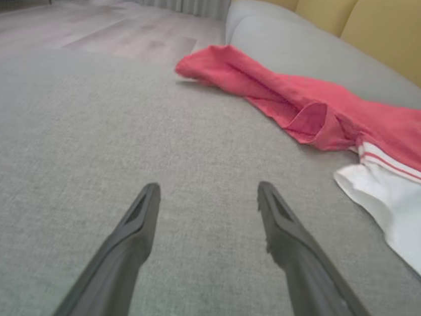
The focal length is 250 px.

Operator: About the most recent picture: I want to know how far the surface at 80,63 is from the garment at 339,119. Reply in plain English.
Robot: The garment at 339,119 lies at a distance from the surface at 80,63 of about 0.335m.
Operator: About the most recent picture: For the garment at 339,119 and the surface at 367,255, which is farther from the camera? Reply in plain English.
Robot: Checking the garment at 339,119 against the surface at 367,255, the farther from the camera turns out to be the garment at 339,119.
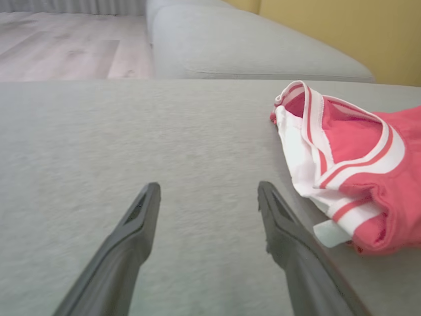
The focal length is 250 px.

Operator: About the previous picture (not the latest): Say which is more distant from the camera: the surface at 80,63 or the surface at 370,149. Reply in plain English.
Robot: Given the surface at 80,63 and the surface at 370,149, the farther one from the lens is the surface at 80,63.
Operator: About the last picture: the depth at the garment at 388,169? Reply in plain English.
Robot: The garment at 388,169 lies at roughly 0.148m from the camera.
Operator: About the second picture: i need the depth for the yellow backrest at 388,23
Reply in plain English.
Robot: From where the picture was taken, the yellow backrest at 388,23 is about 0.680m away.
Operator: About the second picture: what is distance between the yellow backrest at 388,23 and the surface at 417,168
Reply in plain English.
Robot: A straight line from the yellow backrest at 388,23 to the surface at 417,168 would be 0.741m long.
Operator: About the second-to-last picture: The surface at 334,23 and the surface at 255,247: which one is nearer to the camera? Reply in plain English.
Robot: The nearer to the camera, of the surface at 334,23 and the surface at 255,247, is the surface at 255,247.
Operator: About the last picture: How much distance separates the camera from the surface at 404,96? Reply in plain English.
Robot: The range from the camera to the surface at 404,96 is 0.398m.
